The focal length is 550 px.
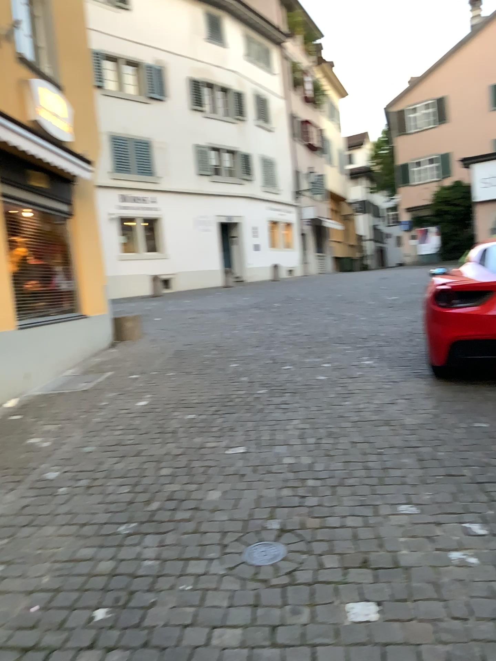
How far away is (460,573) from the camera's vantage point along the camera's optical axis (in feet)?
7.13

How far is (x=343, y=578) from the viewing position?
7.19 ft

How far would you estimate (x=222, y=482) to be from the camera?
3.22 metres

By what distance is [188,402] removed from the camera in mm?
4949

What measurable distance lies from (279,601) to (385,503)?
0.91 metres

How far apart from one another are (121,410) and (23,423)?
83 centimetres

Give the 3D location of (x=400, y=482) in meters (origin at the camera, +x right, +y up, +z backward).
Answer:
(0.83, -0.87, -3.00)

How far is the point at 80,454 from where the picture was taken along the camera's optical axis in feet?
12.8

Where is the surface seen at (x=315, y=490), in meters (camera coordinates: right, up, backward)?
(0.37, -0.91, -3.01)

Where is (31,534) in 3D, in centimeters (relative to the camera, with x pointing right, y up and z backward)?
(-110, -108, -282)

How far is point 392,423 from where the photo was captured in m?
3.94

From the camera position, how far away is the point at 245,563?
2375 millimetres

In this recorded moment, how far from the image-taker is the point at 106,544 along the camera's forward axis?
8.68ft

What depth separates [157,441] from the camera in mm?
4020

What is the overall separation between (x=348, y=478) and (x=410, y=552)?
0.81 metres

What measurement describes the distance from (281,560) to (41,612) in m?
0.98

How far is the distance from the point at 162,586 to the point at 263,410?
2350 mm
